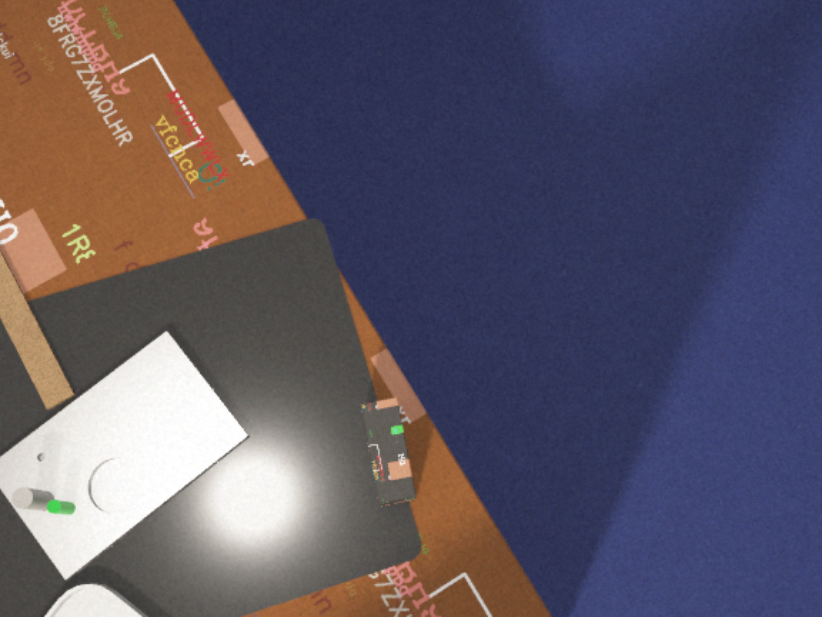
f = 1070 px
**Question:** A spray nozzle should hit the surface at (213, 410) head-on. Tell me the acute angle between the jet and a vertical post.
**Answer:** 0°

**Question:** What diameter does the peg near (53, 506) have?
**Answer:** 1.2 cm

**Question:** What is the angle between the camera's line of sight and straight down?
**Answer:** 13°

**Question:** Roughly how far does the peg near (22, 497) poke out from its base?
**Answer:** 6.0 cm

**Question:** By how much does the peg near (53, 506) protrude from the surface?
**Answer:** 4.4 cm

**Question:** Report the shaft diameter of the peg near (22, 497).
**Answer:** 1.9 cm

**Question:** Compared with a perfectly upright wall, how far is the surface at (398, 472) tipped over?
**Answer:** 90°

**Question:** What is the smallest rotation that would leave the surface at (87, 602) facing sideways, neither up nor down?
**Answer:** 90°

